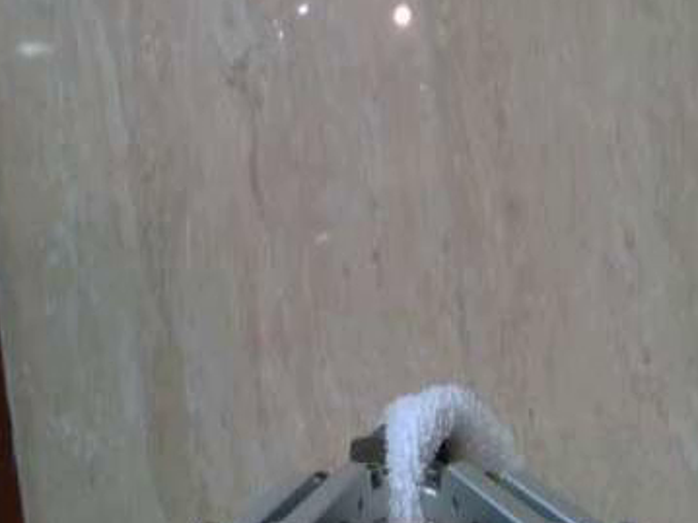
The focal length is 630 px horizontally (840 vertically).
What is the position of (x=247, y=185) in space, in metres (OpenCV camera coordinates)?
(-0.049, -0.028, 0.306)

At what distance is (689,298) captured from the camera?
27.0 cm

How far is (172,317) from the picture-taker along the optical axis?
1.027 ft

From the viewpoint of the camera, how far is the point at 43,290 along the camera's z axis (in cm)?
32.7

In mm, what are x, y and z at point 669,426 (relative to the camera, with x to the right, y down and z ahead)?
(140, 54, 272)

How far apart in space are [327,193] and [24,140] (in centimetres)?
16.3

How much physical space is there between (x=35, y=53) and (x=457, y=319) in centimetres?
23.9

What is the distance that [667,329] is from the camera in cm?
27.1

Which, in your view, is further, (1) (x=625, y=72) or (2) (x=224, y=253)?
(2) (x=224, y=253)

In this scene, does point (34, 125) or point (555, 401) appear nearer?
point (555, 401)

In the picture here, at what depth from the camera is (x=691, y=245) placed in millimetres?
270

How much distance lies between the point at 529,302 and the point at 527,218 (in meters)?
0.03

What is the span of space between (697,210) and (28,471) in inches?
13.23

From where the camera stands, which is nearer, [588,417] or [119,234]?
[588,417]

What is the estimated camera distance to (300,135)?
0.30 m

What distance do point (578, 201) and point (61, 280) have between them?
25.5cm

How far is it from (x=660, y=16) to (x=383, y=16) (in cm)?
12.3

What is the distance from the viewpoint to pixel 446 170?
0.29m

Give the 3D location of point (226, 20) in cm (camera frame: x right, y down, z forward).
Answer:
(-6.0, -8.9, 30.9)

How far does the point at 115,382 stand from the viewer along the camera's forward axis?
0.32 metres

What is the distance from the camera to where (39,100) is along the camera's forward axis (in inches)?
12.91
